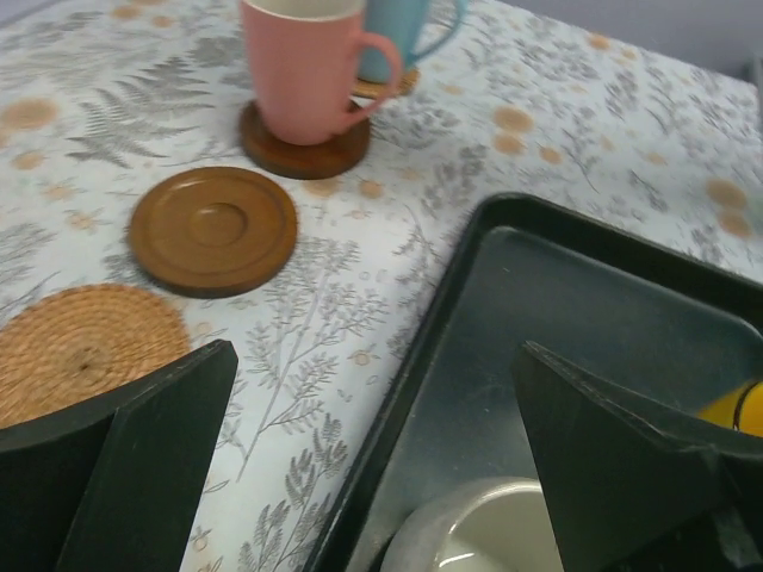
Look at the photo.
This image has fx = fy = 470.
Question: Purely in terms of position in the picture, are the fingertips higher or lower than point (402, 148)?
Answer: lower

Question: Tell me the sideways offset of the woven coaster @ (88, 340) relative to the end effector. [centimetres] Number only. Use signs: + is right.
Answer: -16.1

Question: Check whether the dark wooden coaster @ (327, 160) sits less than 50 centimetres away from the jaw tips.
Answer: yes

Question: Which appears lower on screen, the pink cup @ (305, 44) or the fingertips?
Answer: the fingertips

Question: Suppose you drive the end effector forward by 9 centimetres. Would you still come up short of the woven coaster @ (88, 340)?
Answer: no

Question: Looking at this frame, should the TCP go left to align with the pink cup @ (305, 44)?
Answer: yes

